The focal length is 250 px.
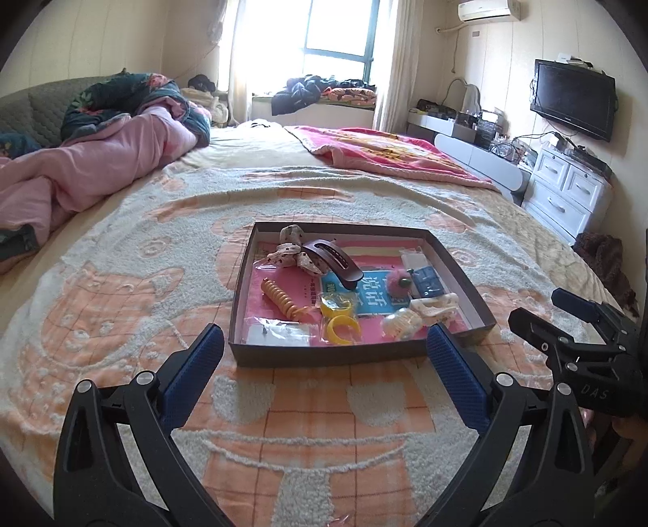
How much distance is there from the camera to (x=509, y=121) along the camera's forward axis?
1513mm

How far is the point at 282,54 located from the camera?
232.0cm

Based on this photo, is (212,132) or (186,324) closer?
(186,324)

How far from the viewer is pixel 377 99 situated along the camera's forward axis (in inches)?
94.20

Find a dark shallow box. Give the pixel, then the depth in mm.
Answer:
(239,292), 262 mm

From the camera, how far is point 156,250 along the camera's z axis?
0.365 meters

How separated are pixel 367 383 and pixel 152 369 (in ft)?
0.721

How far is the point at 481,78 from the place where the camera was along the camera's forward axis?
65.73 inches

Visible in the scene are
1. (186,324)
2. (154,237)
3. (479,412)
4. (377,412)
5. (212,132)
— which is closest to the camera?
(479,412)

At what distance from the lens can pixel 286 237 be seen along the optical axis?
362 mm

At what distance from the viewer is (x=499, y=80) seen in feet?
4.768

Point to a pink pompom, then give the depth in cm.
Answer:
(399, 281), 30.8 cm

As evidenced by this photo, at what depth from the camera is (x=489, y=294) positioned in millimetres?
342

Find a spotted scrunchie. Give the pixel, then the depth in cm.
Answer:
[288,252], 32.8 cm

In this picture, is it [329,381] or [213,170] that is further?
[213,170]

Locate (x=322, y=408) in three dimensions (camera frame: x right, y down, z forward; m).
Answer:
(-0.001, 0.132, 0.193)

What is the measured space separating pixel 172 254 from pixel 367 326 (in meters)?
0.321

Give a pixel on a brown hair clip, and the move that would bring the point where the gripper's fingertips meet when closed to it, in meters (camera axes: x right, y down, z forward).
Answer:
[336, 260], offset (0.018, -0.033, 0.203)

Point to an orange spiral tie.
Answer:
[280, 299]

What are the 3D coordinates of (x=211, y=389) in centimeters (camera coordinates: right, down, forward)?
(-10.2, 12.0, 18.9)

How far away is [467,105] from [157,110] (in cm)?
309.2

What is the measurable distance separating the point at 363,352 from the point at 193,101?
232.4cm

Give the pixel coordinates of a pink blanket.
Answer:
(389,154)
